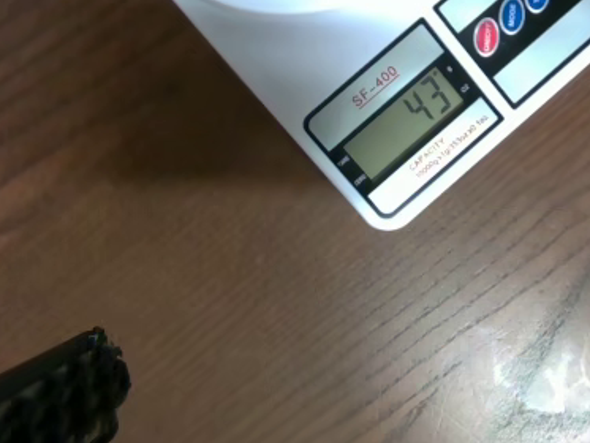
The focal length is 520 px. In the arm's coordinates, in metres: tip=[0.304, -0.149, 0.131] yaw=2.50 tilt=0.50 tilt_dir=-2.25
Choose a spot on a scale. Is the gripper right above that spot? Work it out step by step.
Scale: pixel (321, 60)
Spot straight below the gripper: (360, 274)
Offset right in the image ≈ -0.018 m
Offset up in the image ≈ 0.090 m
Image right, in the arm's axes = (cos(yaw), sin(yaw)) = (cos(2.50), sin(2.50)) = (-0.801, 0.598)
Image up, in the arm's axes = (-sin(yaw), cos(yaw)) = (-0.598, -0.801)
Move = offset right × image right + offset up × image up = -0.018 × (-0.801, 0.598) + 0.090 × (-0.598, -0.801) = (-0.039, -0.083) m
Goal = tip + move = (0.304, -0.149) + (-0.039, -0.083) = (0.265, -0.232) m
Length of the move = √((-0.039)² + (-0.083)²) = 0.092 m
Lined up (within 0.02 m)? 0.092 ≥ 0.02, so no
